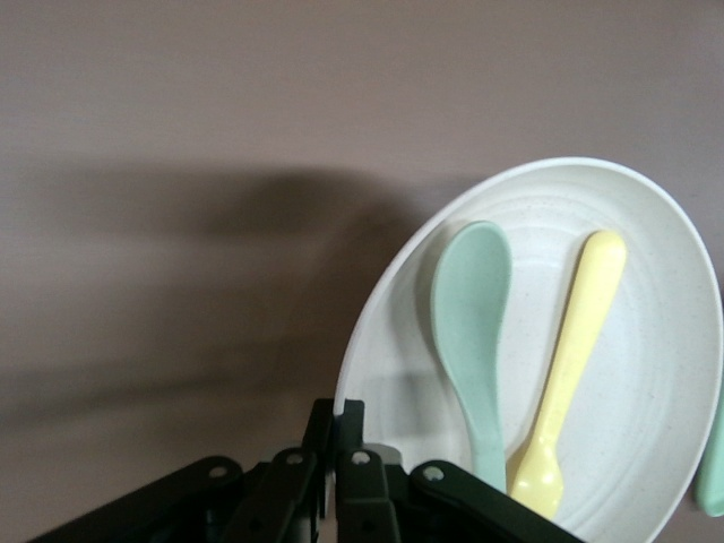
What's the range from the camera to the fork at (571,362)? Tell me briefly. Around 202 mm.
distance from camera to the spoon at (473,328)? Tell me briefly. 177 mm.
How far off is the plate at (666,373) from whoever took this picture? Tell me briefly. Looks like 214 mm.
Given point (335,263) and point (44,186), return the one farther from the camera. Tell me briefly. point (335,263)
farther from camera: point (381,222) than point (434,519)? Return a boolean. True
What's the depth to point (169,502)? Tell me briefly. 98 mm or so.
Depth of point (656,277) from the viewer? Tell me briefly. 204 mm or so.
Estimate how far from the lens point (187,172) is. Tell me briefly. 197 mm.
